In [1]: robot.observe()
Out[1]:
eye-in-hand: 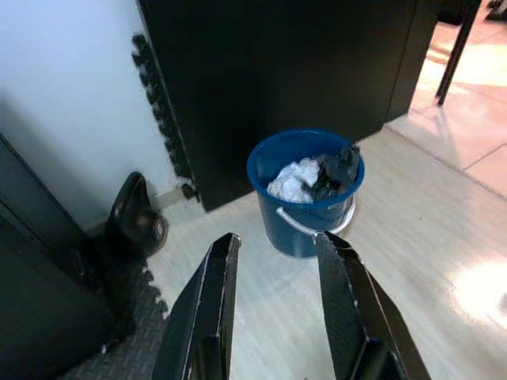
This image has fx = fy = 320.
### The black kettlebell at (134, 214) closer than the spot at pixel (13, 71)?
No.

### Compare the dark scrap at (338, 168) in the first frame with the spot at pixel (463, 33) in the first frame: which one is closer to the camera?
It's the dark scrap at (338, 168) in the first frame.

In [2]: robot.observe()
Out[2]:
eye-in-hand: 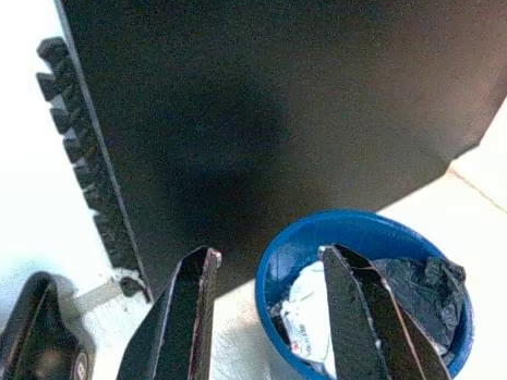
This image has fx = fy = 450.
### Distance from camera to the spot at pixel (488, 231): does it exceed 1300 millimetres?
No.

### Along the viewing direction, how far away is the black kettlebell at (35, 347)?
It's about 650 millimetres away.

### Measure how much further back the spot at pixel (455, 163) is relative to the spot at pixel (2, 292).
Estimated 487 millimetres.

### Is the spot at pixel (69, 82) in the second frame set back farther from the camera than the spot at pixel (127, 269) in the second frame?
No.

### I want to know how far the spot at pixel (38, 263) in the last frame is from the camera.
Maybe 706 millimetres.

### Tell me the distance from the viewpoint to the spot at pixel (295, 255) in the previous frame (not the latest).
Close to 962 millimetres.

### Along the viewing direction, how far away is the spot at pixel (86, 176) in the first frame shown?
Its depth is about 944 millimetres.

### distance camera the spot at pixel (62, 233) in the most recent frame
690 millimetres.

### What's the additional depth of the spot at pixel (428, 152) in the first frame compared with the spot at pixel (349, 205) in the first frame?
That's about 402 millimetres.

